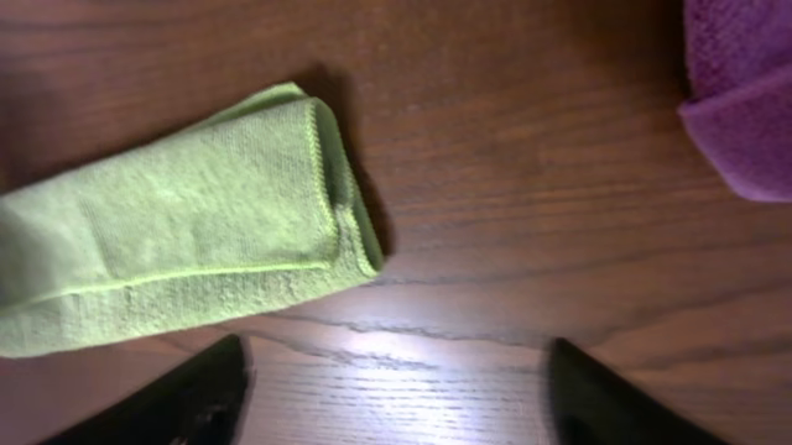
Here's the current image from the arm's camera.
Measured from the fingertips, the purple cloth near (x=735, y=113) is 13.5 cm away.
